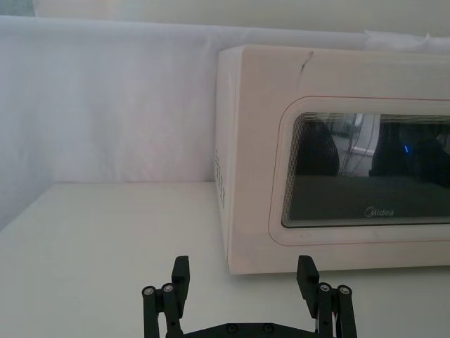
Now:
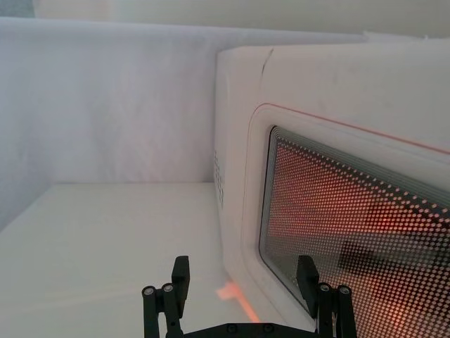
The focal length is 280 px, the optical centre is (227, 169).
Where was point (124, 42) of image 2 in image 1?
[124, 41]
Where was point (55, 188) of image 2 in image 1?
[55, 187]
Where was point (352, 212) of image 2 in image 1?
moved
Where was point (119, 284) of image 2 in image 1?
[120, 283]
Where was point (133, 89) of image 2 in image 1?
[134, 88]
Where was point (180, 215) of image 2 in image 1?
[181, 214]
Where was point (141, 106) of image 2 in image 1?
[142, 105]
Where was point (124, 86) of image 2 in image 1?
[125, 86]
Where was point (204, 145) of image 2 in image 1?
[205, 144]
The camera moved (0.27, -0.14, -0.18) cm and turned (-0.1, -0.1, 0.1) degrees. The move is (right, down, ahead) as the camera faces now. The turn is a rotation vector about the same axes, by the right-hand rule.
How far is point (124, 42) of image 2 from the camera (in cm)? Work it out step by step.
Match in image 1: (124, 41)
Lens distortion: small
With the camera's turn undone = (124, 41) rotated by (0.1, 0.1, -0.1) degrees = (124, 41)
Disparity in y = 41 − 42 = -1 px, too small to triangulate
Depth ≈ 47.0 cm
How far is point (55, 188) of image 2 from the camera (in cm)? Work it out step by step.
Match in image 1: (55, 187)
Lens distortion: small
With the camera's turn undone = (55, 187) rotated by (0.1, 0.1, -0.1) degrees = (56, 187)
Disparity in x = 56 − 55 = 1 px, too small to triangulate
Depth ≈ 53.7 cm
